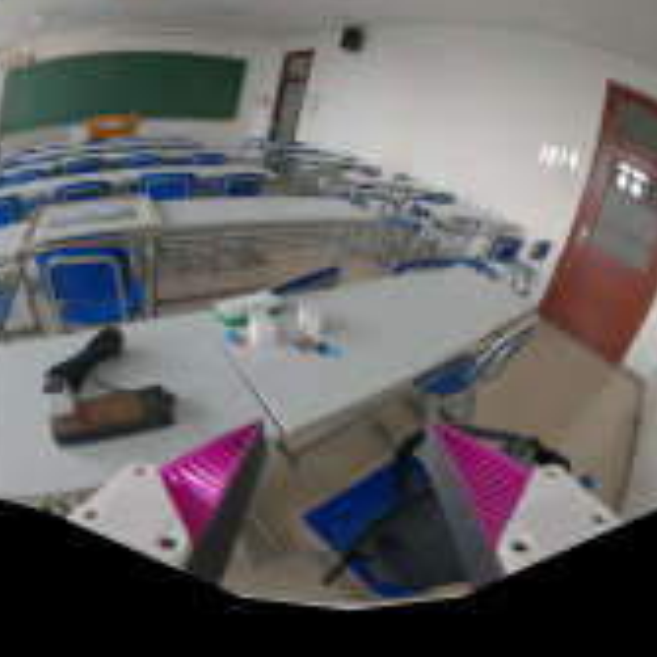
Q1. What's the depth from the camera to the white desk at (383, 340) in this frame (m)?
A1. 0.856m.

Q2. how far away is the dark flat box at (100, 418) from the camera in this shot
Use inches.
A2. 17.2in.

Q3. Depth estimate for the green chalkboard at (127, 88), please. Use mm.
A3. 4450mm.

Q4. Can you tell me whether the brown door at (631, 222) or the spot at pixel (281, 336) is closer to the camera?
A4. The spot at pixel (281, 336).

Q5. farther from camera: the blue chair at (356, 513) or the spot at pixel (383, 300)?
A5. The spot at pixel (383, 300).

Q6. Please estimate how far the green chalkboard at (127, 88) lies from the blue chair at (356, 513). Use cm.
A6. 732.9cm.

